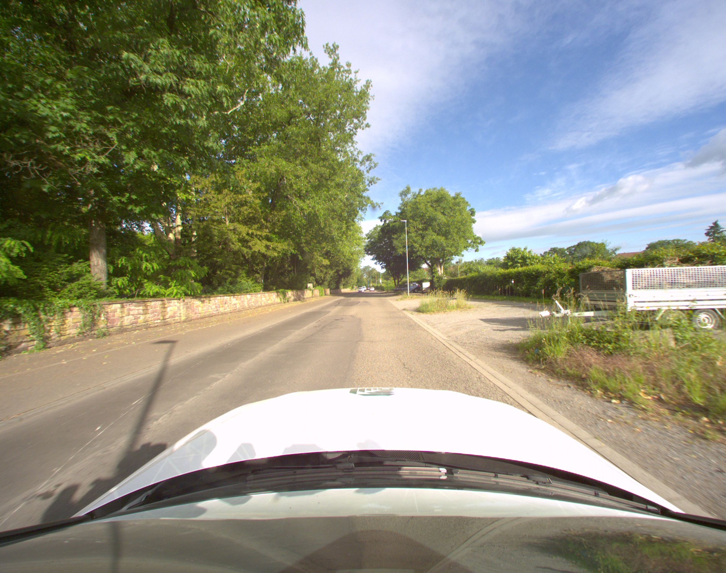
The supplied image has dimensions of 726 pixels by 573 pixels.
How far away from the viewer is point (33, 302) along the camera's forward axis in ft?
23.7

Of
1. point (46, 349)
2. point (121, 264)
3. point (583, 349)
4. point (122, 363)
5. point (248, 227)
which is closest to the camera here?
point (583, 349)

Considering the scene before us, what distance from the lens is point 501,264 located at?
78.3 feet

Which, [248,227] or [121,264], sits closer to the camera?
[121,264]

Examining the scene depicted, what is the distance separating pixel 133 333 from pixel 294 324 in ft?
18.6

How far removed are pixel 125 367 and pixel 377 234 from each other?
5188 cm

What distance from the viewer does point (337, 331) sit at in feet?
29.9

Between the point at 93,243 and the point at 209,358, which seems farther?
the point at 93,243

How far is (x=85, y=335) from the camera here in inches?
336

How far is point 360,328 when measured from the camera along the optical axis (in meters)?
9.73

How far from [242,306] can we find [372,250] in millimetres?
38353

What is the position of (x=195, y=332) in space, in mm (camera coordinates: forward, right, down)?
(9736, -6203, 1674)

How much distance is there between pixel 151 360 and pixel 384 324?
283 inches

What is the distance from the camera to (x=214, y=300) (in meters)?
15.7

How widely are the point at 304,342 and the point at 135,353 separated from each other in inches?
155

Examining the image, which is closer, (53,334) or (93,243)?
(53,334)

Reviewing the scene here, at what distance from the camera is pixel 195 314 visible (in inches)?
552

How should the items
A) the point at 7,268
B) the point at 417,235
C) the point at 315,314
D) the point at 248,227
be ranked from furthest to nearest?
the point at 417,235, the point at 248,227, the point at 315,314, the point at 7,268

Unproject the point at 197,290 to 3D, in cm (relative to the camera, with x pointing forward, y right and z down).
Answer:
(1358, -855, 28)

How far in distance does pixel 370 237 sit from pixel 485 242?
23.2m

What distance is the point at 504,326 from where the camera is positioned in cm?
838

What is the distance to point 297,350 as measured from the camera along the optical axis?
6.57 meters

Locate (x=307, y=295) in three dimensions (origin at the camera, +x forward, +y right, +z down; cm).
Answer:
(3853, -862, 153)
